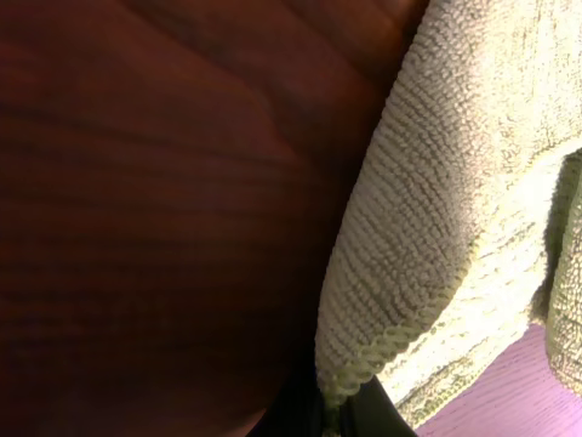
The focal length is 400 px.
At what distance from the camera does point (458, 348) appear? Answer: 123 millimetres.
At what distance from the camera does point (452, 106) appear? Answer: 77 millimetres.
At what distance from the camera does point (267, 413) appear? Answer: 62 millimetres.
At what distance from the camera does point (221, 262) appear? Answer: 75 millimetres.
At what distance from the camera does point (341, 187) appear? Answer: 86 millimetres.
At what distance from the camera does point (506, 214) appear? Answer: 114 millimetres.
